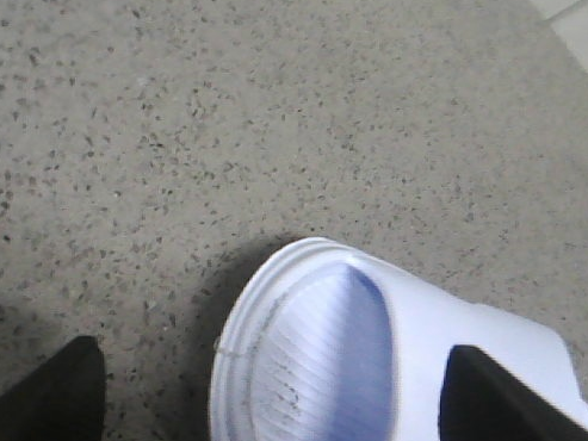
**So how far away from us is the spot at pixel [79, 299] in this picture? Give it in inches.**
6.4in.

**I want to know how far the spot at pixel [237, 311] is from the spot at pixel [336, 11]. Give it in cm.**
17.2cm

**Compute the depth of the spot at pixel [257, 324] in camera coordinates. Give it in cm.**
Close to 16.6cm.

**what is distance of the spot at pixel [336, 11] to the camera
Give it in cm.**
Approximately 27.9cm.

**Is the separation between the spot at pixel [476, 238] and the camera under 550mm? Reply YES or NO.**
YES.

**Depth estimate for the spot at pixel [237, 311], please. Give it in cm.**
Around 16.8cm.

